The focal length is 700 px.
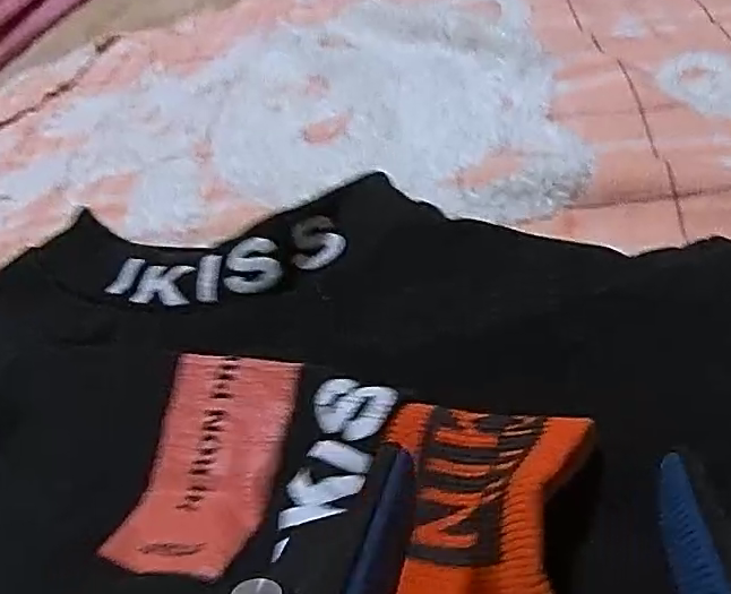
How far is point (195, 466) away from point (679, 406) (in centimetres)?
13.0

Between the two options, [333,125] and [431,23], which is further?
[431,23]

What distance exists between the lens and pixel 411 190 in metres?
0.275

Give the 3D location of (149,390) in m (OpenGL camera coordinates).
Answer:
(-0.068, -0.028, -0.209)

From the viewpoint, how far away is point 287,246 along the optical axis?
235mm

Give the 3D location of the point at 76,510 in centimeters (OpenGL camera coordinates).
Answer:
(-8.6, -6.0, -18.2)

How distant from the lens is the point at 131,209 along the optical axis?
32.8 centimetres

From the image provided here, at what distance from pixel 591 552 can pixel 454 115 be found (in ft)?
0.718

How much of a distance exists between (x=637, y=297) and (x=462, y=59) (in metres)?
0.214

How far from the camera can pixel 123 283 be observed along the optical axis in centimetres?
25.6

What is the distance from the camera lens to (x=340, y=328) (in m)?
0.212

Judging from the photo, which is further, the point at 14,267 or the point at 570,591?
the point at 14,267

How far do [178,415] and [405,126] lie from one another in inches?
6.93

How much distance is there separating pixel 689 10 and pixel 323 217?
26.5cm

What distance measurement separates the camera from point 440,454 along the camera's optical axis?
0.529 feet

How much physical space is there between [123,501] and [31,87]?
1.532 feet

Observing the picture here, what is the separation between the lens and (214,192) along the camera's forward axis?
316 millimetres

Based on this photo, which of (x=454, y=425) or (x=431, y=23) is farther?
(x=431, y=23)

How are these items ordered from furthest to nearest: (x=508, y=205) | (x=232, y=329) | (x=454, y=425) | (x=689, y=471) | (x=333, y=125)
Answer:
(x=333, y=125) → (x=508, y=205) → (x=232, y=329) → (x=454, y=425) → (x=689, y=471)

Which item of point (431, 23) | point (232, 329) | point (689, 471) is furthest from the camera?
point (431, 23)

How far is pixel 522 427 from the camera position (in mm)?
158

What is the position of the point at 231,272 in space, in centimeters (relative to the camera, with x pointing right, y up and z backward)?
(-4.7, 0.8, -23.9)

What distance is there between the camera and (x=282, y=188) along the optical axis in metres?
0.303
